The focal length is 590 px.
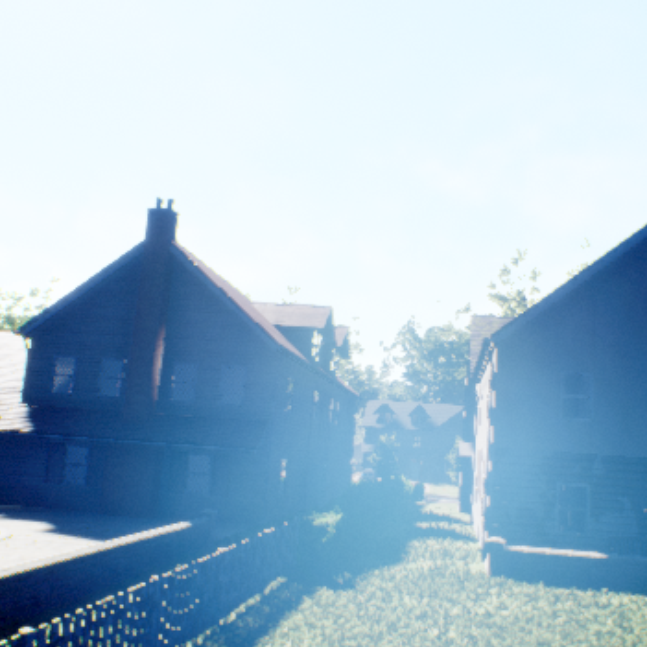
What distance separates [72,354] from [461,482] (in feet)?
65.0

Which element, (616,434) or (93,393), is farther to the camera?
(93,393)

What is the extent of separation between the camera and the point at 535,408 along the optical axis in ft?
58.4

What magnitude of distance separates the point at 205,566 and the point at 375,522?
52.1ft

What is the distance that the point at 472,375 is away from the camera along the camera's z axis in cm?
2602

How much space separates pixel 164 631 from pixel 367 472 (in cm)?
6576

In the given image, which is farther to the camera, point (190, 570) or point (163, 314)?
point (163, 314)

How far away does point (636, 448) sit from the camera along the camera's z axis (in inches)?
664

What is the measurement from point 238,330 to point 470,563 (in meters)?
12.8

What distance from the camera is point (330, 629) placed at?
9930 millimetres

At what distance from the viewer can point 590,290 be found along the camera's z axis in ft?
59.9

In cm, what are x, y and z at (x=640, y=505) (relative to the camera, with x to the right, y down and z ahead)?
(972, 561, 1645)

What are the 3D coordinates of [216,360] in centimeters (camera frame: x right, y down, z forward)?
(-408, 161, 2416)

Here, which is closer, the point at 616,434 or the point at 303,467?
the point at 616,434

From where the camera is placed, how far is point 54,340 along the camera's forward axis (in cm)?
2580

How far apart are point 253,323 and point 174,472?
6.57m

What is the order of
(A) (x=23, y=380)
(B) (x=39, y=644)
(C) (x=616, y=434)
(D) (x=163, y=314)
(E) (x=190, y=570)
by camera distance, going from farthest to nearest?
(A) (x=23, y=380) > (D) (x=163, y=314) > (C) (x=616, y=434) > (E) (x=190, y=570) > (B) (x=39, y=644)

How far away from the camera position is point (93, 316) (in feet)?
84.3

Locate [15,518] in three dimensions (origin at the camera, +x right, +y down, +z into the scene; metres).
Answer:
(-10.26, 6.77, 21.01)

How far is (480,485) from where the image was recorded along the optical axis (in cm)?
2224

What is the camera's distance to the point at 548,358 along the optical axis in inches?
711

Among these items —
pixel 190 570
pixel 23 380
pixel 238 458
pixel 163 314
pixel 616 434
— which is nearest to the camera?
pixel 190 570

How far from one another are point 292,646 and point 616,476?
12.3 m
